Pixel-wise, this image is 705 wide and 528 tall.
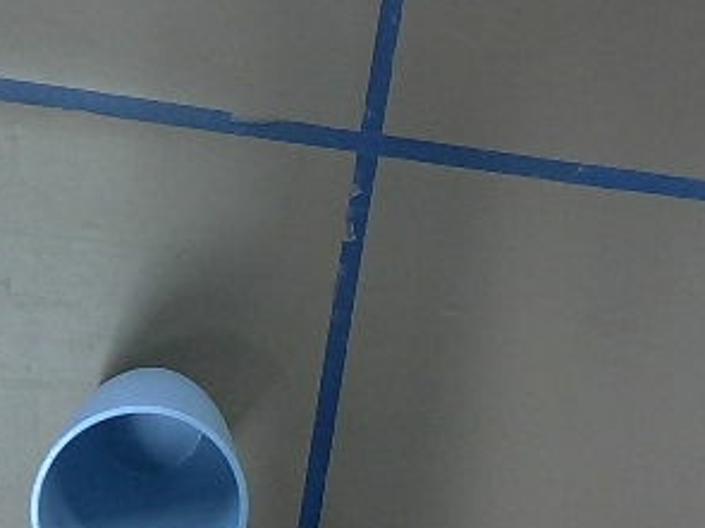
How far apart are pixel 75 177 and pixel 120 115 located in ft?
0.113

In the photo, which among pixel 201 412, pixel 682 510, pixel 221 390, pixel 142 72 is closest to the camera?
pixel 201 412

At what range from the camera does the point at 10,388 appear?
50.6 centimetres

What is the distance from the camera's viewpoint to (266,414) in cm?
52.5

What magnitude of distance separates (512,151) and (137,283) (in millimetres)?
185

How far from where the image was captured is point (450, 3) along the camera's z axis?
50.4 cm

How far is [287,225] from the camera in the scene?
1.677ft

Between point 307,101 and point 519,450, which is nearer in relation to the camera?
point 307,101

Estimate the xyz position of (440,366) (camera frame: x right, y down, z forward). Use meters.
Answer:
(0.042, 0.049, 0.533)

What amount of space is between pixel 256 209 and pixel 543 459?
0.187m

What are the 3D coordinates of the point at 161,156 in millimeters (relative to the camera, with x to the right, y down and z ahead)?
(-86, -49, 497)

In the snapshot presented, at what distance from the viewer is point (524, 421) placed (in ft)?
1.786

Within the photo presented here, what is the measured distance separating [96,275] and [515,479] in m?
0.224

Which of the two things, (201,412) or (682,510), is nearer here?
(201,412)

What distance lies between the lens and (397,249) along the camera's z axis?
521 mm

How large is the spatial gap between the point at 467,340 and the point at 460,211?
62mm

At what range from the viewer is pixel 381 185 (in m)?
0.514

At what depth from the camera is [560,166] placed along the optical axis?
0.525m

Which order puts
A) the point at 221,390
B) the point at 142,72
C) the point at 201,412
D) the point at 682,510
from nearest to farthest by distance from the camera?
the point at 201,412
the point at 142,72
the point at 221,390
the point at 682,510

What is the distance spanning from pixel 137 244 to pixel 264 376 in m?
0.085

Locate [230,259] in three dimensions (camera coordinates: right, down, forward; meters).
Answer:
(-0.056, -0.002, 0.510)

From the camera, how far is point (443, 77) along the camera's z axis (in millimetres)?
509

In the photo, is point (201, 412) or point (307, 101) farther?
point (307, 101)
